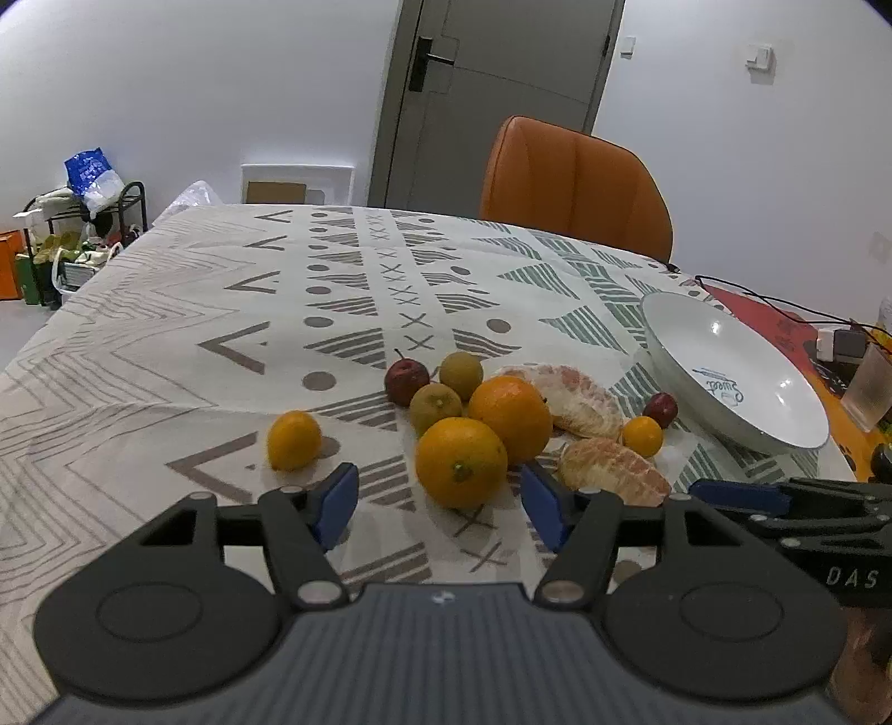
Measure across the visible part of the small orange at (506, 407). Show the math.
True span ≈ 4.4 cm
Opposite edges: (484, 381), (543, 449)
Span in pixels = √((543 − 484)² + (449 − 381)²) = 90 px
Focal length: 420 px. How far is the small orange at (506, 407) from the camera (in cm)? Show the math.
Distance = focal length × true span / span in pixels = 420 × 4.4 / 90 = 20.5 cm
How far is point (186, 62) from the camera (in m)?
1.042
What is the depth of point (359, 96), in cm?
132.3
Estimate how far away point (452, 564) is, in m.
0.156
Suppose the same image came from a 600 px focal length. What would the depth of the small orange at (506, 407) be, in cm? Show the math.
Distance = focal length × true span / span in pixels = 600 × 4.4 / 90 = 29.3 cm
